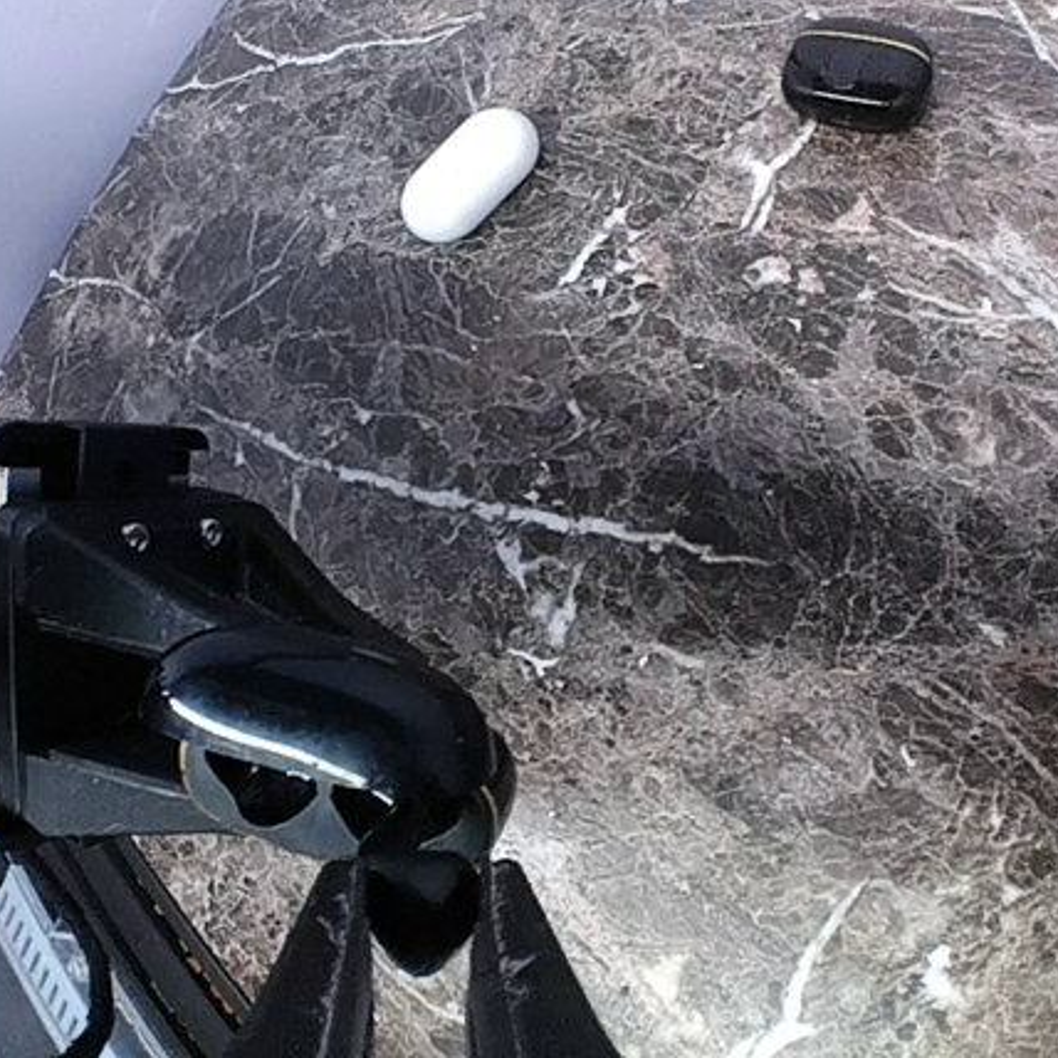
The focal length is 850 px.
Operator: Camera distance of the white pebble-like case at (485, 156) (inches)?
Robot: 13 inches.
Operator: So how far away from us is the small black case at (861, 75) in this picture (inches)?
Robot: 9 inches.
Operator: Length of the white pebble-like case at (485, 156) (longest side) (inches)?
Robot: 3 inches.
